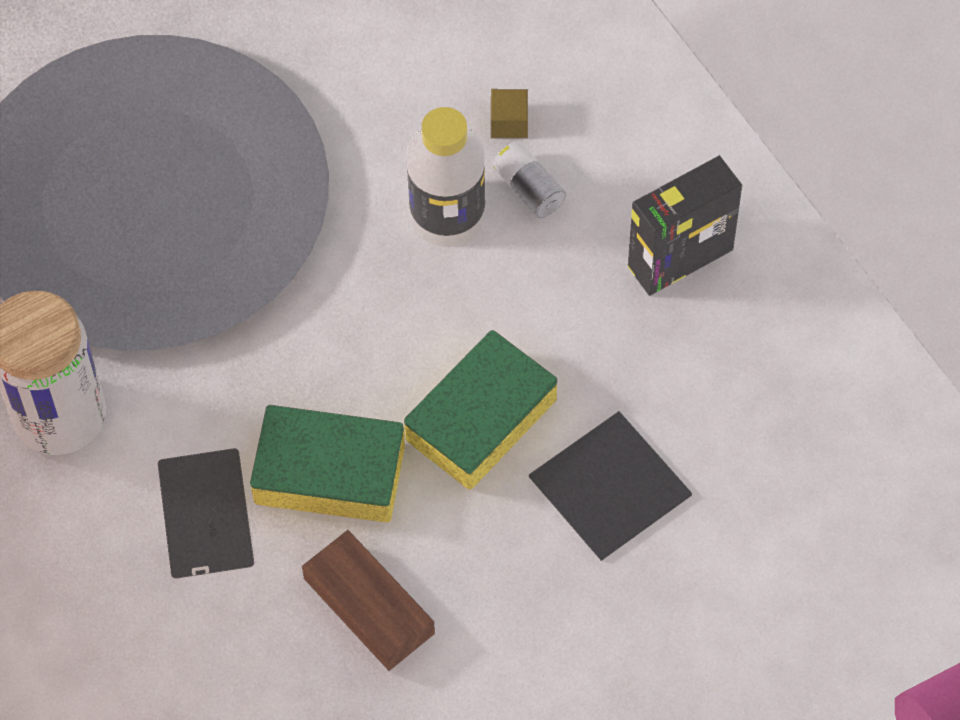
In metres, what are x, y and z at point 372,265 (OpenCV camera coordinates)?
(-0.073, -0.064, 1.918)

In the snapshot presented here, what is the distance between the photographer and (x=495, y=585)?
1808 millimetres

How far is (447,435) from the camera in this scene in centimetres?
182.4

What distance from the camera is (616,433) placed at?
1852 millimetres

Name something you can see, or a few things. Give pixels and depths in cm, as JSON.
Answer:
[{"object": "tile", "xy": [610, 485], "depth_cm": 183.5}, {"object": "block", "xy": [368, 600], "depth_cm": 177.9}]

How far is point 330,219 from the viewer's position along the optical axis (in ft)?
6.348

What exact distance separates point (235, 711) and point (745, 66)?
125.0 centimetres

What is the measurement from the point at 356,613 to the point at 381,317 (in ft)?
0.741

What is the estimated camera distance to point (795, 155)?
9.120 feet

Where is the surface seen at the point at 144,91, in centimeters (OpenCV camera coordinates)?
(-23.5, -18.8, 197.5)

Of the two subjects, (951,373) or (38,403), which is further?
(951,373)

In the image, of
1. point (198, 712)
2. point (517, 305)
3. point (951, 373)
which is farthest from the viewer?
point (951, 373)

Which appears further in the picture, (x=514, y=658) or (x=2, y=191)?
(x=2, y=191)

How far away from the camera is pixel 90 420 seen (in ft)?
6.008

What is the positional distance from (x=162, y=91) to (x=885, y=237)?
3.220 feet

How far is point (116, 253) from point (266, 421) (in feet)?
0.595

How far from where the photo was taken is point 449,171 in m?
1.848

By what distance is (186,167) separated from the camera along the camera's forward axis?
6.400ft
